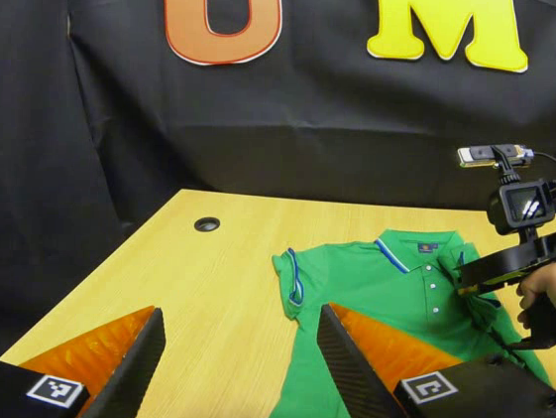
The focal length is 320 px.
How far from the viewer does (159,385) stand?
0.304 m

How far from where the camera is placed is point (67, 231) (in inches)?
27.51

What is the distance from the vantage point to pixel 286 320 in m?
0.410

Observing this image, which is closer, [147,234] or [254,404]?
[254,404]

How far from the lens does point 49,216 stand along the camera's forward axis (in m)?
0.641

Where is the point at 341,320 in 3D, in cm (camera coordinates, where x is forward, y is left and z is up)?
(13.9, -3.0, -5.9)

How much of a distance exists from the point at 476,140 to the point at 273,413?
62.3 centimetres

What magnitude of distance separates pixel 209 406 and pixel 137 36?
31.10 inches

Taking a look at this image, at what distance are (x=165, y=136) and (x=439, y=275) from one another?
654mm

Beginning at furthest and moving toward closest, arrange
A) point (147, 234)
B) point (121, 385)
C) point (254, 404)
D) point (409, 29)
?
point (147, 234)
point (409, 29)
point (254, 404)
point (121, 385)

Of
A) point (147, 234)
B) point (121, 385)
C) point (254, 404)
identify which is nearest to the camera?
point (121, 385)

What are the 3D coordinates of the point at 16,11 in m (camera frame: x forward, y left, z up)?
(0.375, 0.563, 0.481)

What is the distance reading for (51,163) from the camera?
2.001 ft

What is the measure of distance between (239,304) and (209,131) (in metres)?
0.423

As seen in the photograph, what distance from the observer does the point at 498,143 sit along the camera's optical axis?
0.526 m

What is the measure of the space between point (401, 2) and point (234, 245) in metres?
0.613

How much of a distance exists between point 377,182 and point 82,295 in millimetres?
612

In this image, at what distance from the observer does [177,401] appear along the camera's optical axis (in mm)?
286

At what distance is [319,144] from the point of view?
626 millimetres

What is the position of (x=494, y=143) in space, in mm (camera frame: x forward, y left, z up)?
(528, -447, 138)

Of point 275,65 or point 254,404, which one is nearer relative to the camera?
point 254,404

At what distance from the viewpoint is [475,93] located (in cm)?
48.7
